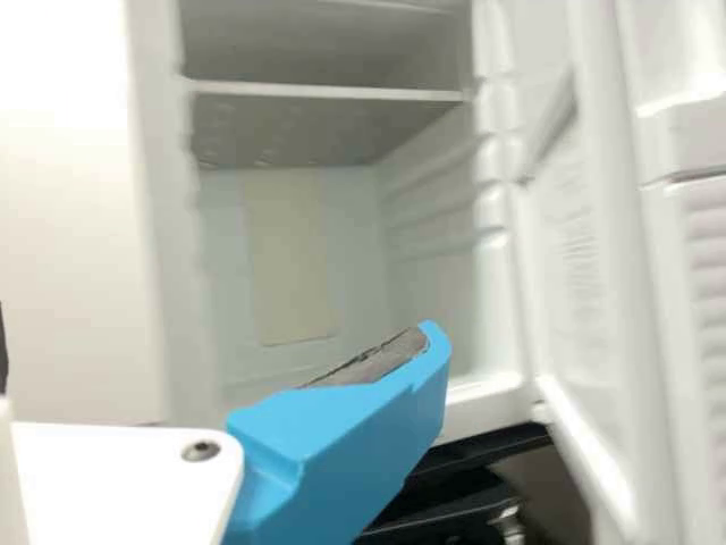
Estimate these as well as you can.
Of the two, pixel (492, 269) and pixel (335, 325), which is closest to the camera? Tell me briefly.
Between pixel (492, 269) and pixel (335, 325), the one more in the foreground is pixel (492, 269).
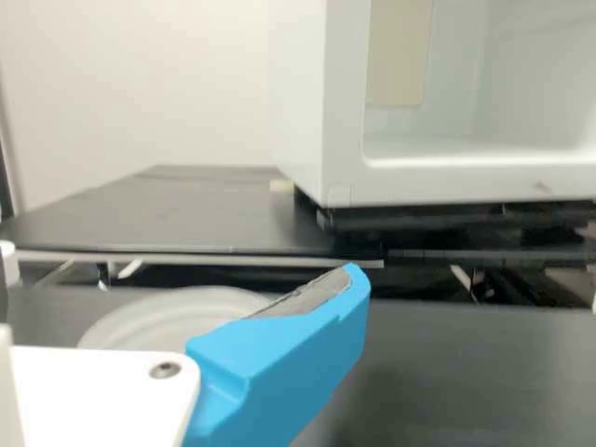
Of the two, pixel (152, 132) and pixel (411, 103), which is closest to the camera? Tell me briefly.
Between pixel (152, 132) and pixel (411, 103), the one more in the foreground is pixel (411, 103).
